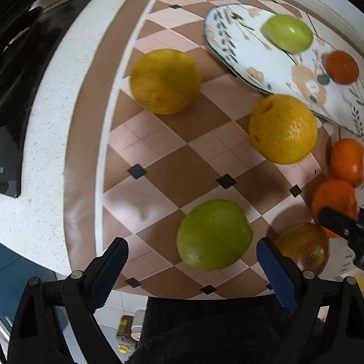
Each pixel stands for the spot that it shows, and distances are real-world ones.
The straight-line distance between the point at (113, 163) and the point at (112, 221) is 57 mm.
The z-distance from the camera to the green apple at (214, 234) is 112 mm.
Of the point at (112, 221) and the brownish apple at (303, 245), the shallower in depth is the brownish apple at (303, 245).
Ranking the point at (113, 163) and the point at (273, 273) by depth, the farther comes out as the point at (113, 163).
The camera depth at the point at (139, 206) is 158 mm.
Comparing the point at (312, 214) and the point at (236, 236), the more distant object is the point at (312, 214).
